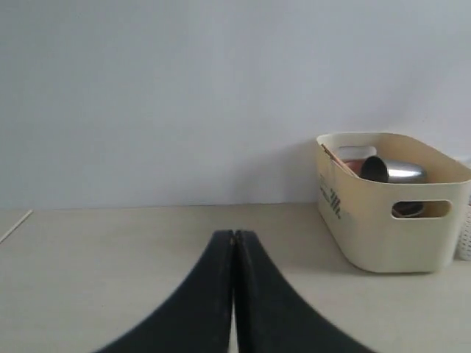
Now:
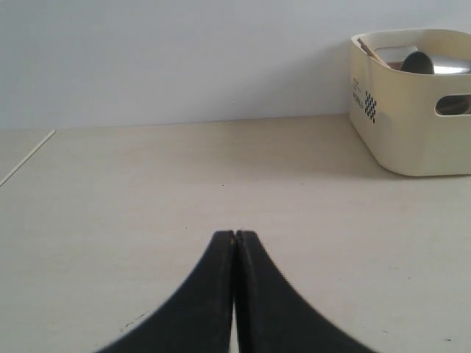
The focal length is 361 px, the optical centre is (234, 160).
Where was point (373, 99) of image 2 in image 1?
[337, 197]
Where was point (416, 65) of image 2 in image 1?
[373, 170]
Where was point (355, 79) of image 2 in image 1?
[321, 175]
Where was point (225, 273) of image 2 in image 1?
on the gripper
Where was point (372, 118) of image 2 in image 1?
[337, 214]
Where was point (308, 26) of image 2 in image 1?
[279, 126]
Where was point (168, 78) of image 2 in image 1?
[148, 167]
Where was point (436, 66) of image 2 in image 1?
[390, 170]
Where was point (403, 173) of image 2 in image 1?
[368, 270]
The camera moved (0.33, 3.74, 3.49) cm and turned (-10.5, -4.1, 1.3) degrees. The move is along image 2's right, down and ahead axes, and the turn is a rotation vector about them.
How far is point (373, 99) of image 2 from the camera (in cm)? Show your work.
Match in image 1: (337, 197)
Lens distortion: small
Corrected for the turn = (337, 197) rotated by (10.5, 4.1, -1.3) degrees = (366, 128)
Shift in y = 128 − 99 = 29 px
Pixels from centre = 128 − 160 = -32 px
Depth = (focal length × move down − pixels from centre × move ahead) ÷ shift = (361 × 3.74 − (-32) × 3.49) ÷ 29 = (1350.14 − (-111.68)) ÷ 29 = 1461.82 ÷ 29 = 50.4 cm
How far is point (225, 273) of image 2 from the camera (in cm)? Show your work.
Match in image 1: it moves with the camera, so can't triangulate
Estimated depth ≈ 8.8 cm
